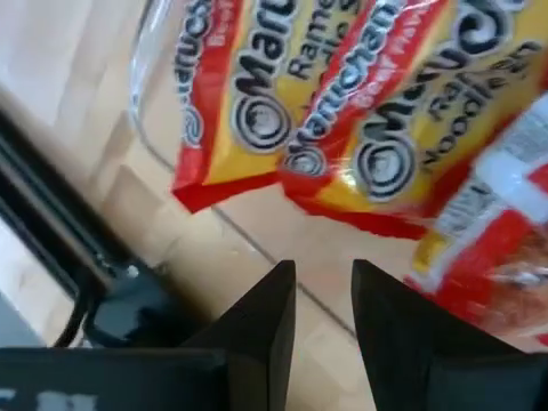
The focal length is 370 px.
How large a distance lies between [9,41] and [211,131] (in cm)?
30.1

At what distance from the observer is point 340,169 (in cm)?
12.3

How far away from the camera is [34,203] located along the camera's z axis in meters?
0.344

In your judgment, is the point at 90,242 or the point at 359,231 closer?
the point at 359,231

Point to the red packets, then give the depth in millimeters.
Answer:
[377,136], 117 millimeters

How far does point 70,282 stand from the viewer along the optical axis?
331 millimetres

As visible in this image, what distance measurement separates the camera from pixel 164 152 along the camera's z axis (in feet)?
0.878

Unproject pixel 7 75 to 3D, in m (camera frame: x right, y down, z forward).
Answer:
(-0.232, -0.113, 0.329)

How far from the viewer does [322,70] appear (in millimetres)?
130

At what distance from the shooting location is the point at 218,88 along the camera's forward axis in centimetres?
12.3

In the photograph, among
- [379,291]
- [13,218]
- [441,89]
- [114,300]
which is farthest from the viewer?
[13,218]

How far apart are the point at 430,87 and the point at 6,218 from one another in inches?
15.33

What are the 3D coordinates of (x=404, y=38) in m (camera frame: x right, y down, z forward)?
(0.036, -0.046, 0.101)

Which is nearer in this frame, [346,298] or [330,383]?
[346,298]

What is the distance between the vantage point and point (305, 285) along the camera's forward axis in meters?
0.240

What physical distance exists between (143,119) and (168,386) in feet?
0.858

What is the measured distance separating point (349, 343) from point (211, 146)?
0.554 ft

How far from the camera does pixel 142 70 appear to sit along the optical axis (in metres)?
0.261
